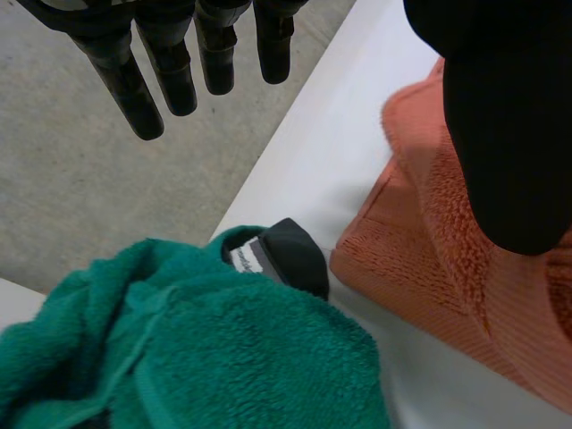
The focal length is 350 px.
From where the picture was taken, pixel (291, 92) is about 23 in away.
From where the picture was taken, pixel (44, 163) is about 19 in away.
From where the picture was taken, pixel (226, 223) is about 21 in away.
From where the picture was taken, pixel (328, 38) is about 23 in away.
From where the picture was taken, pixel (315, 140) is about 15 in away.
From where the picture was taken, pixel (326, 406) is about 5 in away.
